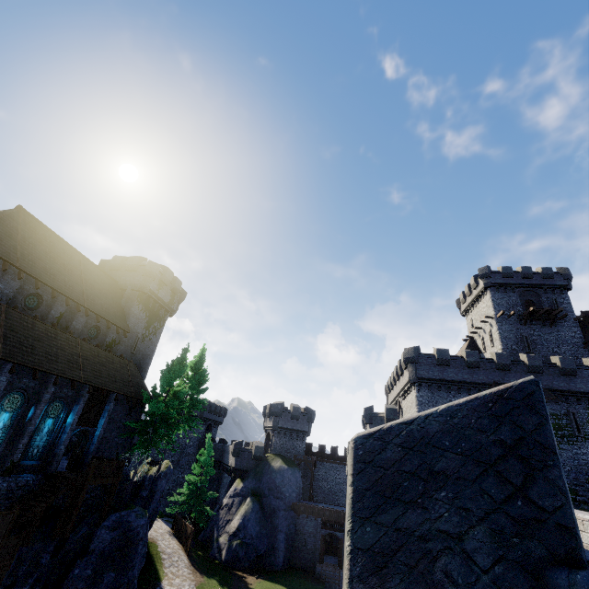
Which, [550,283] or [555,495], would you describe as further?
[550,283]

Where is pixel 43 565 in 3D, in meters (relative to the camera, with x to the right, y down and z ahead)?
(-15.17, 16.39, 17.81)

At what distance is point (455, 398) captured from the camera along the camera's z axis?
103 feet

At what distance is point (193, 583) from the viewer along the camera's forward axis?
999 inches

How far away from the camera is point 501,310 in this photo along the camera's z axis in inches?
1608

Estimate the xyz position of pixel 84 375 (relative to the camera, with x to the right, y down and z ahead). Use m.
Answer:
(-15.75, 6.10, 22.06)

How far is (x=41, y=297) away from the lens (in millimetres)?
22000

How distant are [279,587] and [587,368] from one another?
3742 cm

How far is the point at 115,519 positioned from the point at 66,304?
16.2m

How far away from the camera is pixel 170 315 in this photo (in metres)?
37.3

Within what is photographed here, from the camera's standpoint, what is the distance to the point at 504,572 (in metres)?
1.55

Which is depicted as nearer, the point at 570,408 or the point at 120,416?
the point at 120,416

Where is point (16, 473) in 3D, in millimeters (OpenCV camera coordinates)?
(-16986, 10922, 17969)

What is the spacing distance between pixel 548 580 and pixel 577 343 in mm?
50044

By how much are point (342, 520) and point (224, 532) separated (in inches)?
538

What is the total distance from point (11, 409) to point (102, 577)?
1276 cm

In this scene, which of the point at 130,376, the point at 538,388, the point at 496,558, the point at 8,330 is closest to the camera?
the point at 496,558

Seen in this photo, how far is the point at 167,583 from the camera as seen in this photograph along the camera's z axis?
2486 cm

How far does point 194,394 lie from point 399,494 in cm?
3495

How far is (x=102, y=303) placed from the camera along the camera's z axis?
27859 mm

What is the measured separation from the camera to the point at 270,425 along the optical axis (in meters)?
44.2

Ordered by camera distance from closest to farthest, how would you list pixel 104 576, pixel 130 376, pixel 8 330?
pixel 8 330 → pixel 104 576 → pixel 130 376

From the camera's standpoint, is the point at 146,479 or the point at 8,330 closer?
the point at 8,330
